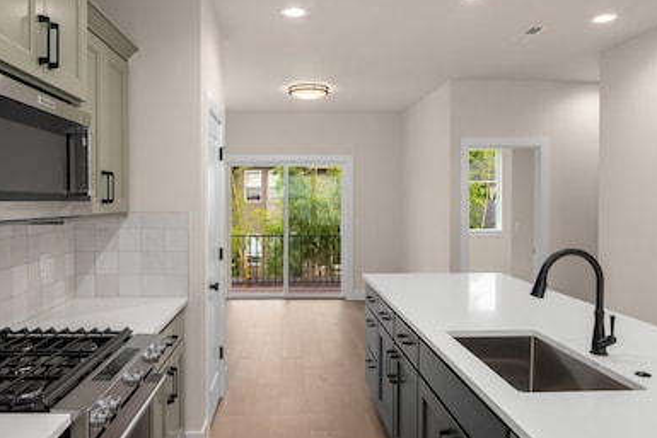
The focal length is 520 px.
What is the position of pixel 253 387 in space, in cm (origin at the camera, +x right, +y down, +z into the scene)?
(-57, 128, 399)

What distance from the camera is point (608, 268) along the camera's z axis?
461cm

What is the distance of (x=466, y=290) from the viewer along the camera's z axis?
10.1 ft

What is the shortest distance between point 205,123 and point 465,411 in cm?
211

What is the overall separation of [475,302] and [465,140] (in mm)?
3294

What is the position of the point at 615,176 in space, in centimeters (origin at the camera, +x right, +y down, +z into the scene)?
(241, -36, 450)

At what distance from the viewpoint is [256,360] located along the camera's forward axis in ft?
15.3

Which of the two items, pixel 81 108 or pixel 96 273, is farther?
pixel 96 273

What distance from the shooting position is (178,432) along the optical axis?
2.73m

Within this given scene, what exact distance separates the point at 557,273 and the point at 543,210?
2.74ft

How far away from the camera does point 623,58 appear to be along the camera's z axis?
441 centimetres

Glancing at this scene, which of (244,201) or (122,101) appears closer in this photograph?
(122,101)

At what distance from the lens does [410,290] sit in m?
3.08

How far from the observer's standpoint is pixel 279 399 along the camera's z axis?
3773 mm

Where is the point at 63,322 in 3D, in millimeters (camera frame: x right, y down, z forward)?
(-1174, 461, 2296)

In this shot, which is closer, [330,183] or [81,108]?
[81,108]

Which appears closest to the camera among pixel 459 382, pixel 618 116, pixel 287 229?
pixel 459 382

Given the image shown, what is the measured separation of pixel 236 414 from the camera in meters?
3.49

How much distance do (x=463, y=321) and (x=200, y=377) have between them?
1.53 meters

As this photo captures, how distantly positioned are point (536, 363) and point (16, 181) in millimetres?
1972

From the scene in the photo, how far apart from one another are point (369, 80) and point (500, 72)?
4.42ft

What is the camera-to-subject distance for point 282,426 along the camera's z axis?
131 inches

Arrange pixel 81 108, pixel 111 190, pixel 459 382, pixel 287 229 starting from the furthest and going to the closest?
1. pixel 287 229
2. pixel 111 190
3. pixel 81 108
4. pixel 459 382
